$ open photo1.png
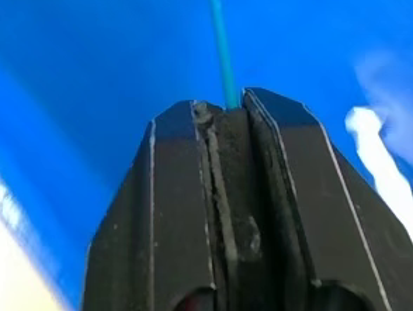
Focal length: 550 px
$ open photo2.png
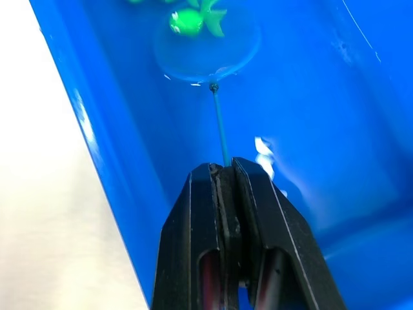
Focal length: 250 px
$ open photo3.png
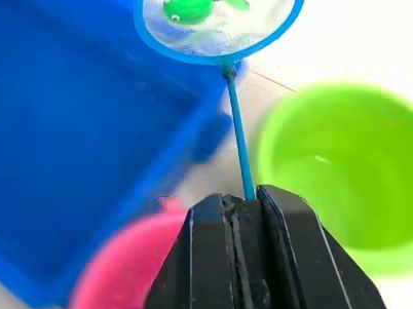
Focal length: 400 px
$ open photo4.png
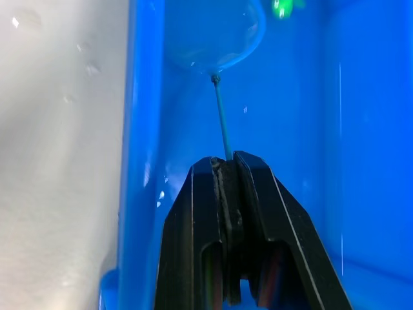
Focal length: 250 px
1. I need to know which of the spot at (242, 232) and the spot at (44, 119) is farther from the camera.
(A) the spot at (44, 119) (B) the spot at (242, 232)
A
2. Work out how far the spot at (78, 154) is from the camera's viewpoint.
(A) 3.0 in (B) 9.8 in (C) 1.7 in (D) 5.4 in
D
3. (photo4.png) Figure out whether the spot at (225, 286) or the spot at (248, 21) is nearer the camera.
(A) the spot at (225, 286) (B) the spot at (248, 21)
A
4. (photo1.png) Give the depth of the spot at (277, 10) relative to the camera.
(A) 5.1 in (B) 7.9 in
B
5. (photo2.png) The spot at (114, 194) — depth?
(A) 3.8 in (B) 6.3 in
A
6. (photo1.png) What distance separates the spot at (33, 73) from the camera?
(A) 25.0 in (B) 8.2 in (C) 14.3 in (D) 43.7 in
B
